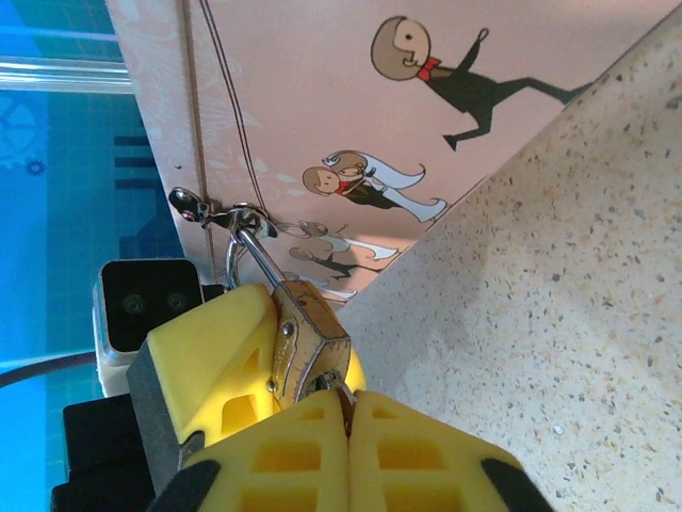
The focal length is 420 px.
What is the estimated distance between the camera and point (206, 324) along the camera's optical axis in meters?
0.110

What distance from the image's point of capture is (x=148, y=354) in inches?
4.51

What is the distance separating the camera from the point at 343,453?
0.215ft

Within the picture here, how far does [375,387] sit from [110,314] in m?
0.264

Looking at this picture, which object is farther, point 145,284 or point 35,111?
point 35,111

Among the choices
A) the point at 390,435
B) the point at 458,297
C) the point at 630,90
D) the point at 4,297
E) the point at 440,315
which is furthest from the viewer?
the point at 4,297

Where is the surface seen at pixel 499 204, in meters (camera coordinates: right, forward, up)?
(0.074, 0.196, 0.026)

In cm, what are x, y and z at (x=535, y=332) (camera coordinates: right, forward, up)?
(8.3, 17.9, -3.1)

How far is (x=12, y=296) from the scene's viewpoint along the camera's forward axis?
664 mm

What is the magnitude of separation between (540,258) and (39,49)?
0.886 meters

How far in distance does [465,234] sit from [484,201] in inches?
0.93

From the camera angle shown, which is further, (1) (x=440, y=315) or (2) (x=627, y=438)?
(1) (x=440, y=315)

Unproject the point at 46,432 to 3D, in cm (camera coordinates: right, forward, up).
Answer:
(-45.4, 63.2, -26.4)

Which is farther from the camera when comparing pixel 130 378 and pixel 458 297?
pixel 458 297

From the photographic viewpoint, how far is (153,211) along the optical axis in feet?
2.464

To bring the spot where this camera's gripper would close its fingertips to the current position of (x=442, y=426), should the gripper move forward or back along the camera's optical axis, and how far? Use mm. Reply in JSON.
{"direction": "back", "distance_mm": 19}

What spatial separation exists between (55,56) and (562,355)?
2.984 ft

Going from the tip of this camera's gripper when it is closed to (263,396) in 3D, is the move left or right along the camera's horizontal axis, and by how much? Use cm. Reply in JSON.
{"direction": "left", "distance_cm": 2.2}

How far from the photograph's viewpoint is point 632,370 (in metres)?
0.136

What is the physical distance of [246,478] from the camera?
0.060 metres

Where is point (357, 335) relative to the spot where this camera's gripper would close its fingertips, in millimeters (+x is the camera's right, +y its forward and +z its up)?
(14, 327, -41)

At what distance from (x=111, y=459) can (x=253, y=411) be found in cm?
6.3

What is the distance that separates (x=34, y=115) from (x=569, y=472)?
0.927 meters

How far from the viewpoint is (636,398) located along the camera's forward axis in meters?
0.136

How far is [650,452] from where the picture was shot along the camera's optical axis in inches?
5.23

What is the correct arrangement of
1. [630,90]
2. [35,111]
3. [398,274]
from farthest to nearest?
[35,111], [398,274], [630,90]

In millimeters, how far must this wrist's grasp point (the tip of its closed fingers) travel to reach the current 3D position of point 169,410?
45
